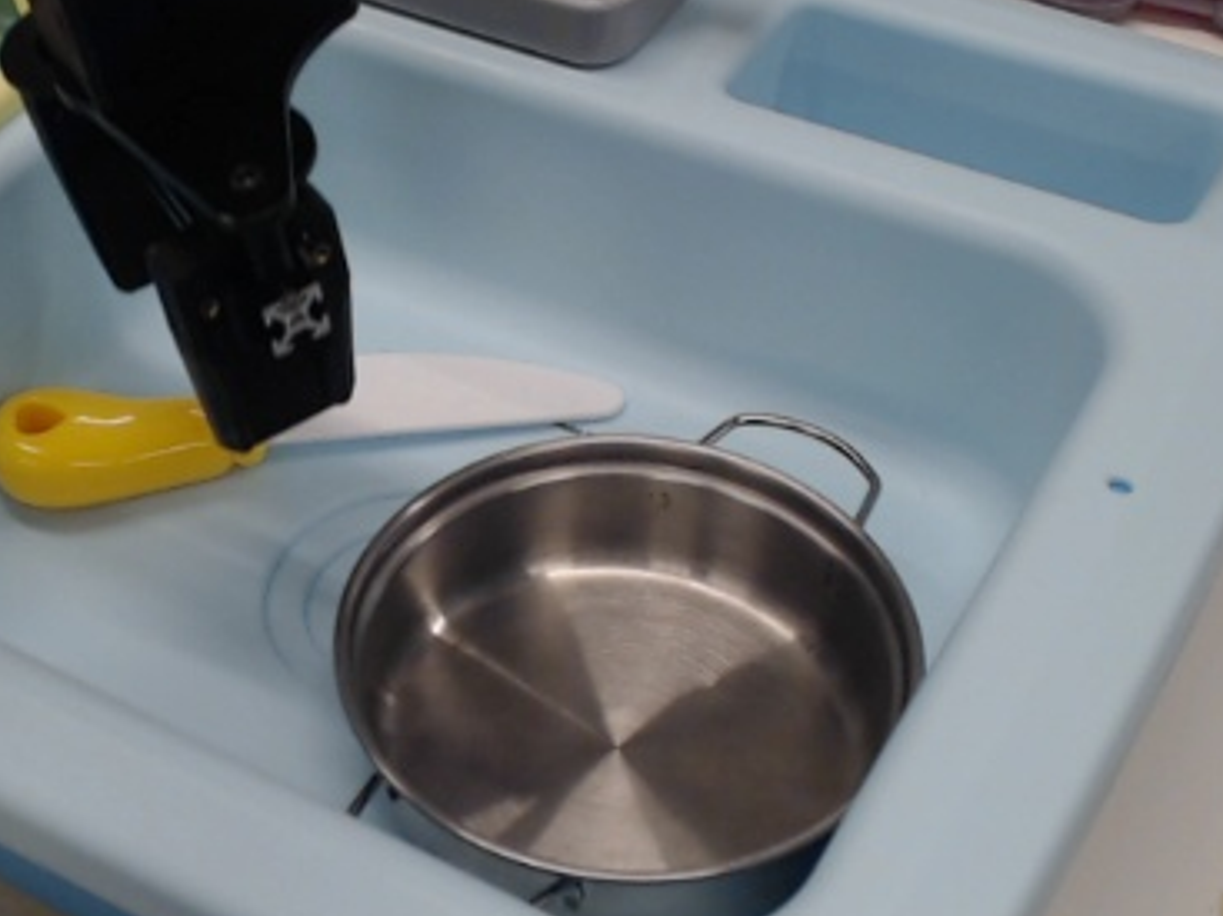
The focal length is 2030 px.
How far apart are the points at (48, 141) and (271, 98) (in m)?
0.071
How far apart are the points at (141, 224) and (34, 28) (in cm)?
4.4
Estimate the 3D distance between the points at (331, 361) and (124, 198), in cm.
6.0
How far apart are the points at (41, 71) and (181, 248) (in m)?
0.063
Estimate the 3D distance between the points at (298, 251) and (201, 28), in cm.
3.8
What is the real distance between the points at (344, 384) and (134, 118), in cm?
6.3
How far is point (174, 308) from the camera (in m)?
0.322
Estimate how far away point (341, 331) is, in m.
0.336
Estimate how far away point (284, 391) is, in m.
0.348
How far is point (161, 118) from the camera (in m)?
0.312
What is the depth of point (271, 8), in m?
0.319
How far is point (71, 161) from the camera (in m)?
0.369
